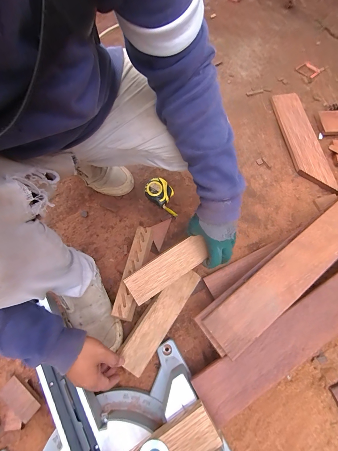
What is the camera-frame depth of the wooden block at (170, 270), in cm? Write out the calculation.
Opposite edges: (130, 293), (204, 243)
Physical span parallel to the image plane ~ 19.0 cm
Span in the image = sqrt((204 - 130)**2 + (293 - 243)**2) = 89 px
Focal length ~ 230 px
Distance from the camera = focal length * physical span / span in the image = 230 * 19.0 / 89 = 49.1 cm
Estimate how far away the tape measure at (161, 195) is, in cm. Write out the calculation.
Opposite edges: (144, 191), (177, 214)
Physical span parallel to the image plane ~ 11.8 cm
Span in the image = sqrt((177 - 144)**2 + (214 - 191)**2) = 40 px
Distance from the camera = focal length * physical span / span in the image = 230 * 11.8 / 40 = 67.8 cm
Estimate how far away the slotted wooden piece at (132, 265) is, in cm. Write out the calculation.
Opposite edges: (146, 227), (121, 320)
Physical span parallel to the image plane ~ 22.0 cm
Span in the image = sqrt((146 - 121)**2 + (320 - 227)**2) = 96 px
Distance from the camera = focal length * physical span / span in the image = 230 * 22.0 / 96 = 52.7 cm
